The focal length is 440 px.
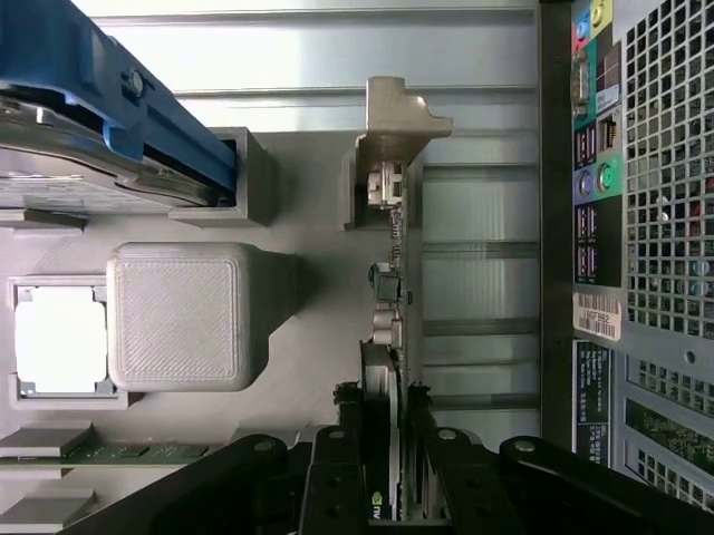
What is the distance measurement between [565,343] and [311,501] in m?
0.173

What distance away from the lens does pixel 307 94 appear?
0.225 meters

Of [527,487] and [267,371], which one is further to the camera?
[267,371]

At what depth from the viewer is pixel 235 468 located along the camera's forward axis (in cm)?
9.1

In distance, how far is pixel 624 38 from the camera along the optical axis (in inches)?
6.54

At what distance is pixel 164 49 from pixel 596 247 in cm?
23.2

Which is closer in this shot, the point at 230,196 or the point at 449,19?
the point at 230,196

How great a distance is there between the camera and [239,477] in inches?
3.53

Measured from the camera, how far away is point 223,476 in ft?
0.289

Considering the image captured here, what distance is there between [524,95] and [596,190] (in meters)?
0.067

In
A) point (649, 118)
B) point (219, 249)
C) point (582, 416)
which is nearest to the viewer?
point (219, 249)

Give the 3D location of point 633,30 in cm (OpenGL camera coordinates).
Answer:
(10.3, 9.0, -16.1)

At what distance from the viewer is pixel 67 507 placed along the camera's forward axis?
21.3 cm

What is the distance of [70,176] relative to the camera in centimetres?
11.5

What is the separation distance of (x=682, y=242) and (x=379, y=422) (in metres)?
0.114

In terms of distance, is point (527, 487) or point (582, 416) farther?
point (582, 416)

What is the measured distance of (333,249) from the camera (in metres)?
0.223

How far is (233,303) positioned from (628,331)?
0.155m

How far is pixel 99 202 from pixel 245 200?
0.055 meters

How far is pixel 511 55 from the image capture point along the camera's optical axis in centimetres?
22.1

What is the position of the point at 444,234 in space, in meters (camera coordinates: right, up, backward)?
(0.046, 0.020, -0.226)

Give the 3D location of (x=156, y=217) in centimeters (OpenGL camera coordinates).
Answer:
(-10.0, 2.8, -22.0)

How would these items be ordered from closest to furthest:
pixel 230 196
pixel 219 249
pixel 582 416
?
pixel 219 249, pixel 230 196, pixel 582 416
